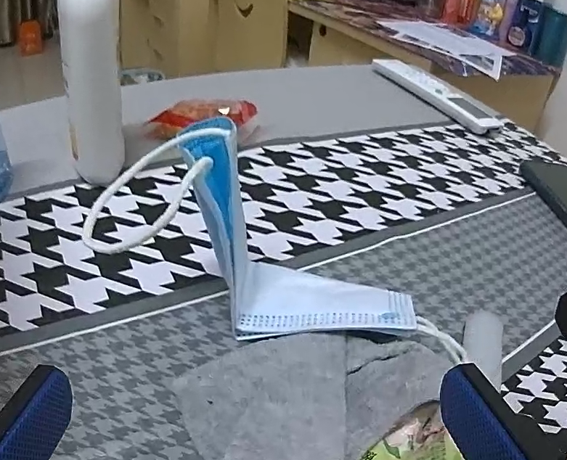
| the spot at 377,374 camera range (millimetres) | 169 |
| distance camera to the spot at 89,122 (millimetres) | 241 |
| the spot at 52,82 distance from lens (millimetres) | 2130 |
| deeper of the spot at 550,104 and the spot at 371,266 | spot at 550,104 |
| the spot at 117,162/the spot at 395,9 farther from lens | spot at 395,9 |
